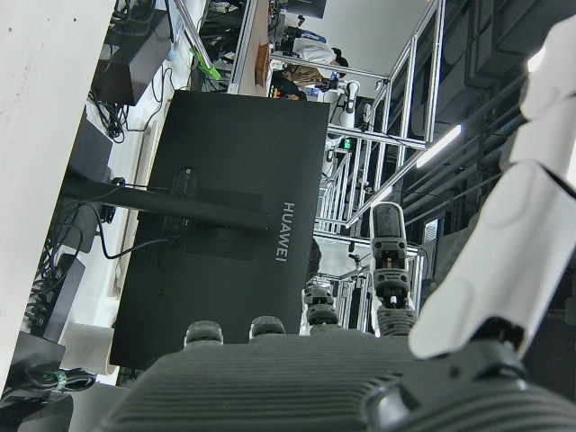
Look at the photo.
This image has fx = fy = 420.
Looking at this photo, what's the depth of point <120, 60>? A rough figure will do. 66 cm
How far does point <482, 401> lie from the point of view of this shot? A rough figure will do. 7 cm
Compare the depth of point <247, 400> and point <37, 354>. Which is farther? point <37, 354>
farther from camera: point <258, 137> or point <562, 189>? point <258, 137>
